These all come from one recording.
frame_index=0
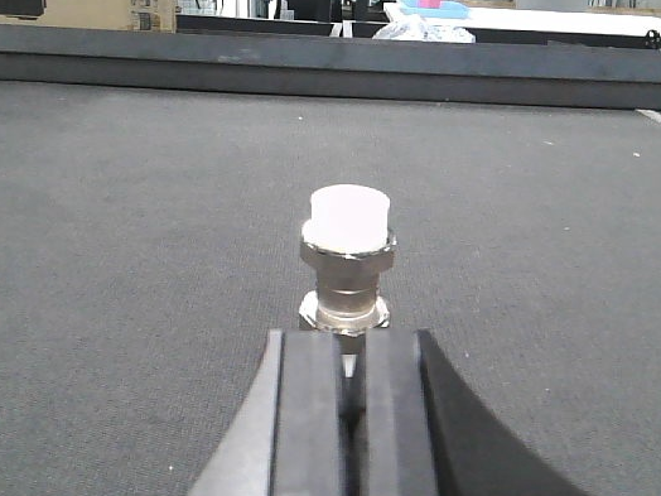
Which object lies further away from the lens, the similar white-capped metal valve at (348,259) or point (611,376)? Point (611,376)
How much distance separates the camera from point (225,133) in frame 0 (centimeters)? Approximately 74.0 centimetres
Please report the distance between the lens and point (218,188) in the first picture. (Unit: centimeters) Approximately 59.1 centimetres
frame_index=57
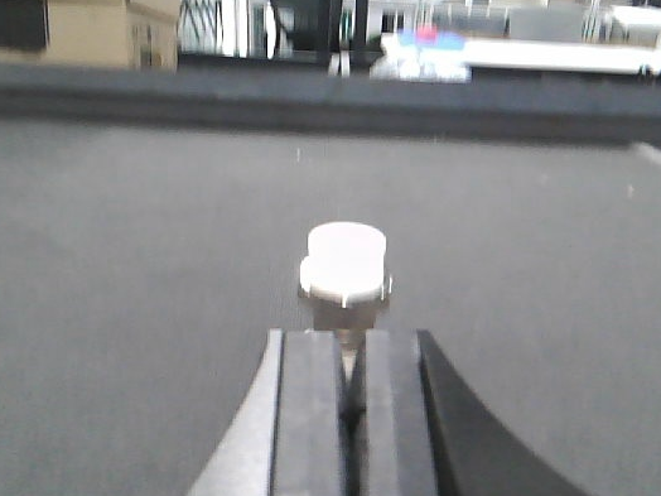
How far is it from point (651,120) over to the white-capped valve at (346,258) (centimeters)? Approximately 79.2 centimetres
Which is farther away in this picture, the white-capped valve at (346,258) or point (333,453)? The white-capped valve at (346,258)
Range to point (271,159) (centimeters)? Approximately 78.9 centimetres
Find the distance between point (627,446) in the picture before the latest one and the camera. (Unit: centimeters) Approximately 31.5 centimetres
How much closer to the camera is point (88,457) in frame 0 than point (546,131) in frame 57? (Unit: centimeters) 62.5 centimetres
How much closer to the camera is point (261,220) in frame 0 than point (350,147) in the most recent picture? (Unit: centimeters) 30.9 centimetres
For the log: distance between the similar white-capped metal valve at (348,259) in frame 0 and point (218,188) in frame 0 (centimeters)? Approximately 31.5 centimetres
